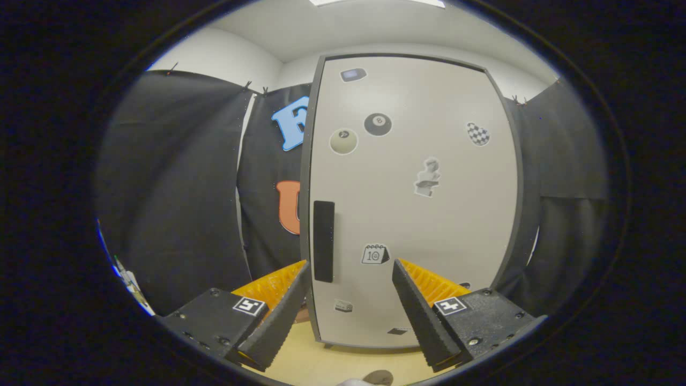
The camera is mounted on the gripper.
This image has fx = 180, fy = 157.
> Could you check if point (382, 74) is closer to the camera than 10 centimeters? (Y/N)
N
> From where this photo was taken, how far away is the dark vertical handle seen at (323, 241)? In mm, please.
281 millimeters
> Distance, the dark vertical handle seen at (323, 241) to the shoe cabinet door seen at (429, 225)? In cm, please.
16.9 centimeters
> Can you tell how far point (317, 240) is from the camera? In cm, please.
28.4 centimeters
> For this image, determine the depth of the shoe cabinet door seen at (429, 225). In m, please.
0.239 meters
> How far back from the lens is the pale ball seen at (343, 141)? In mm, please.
264 millimeters
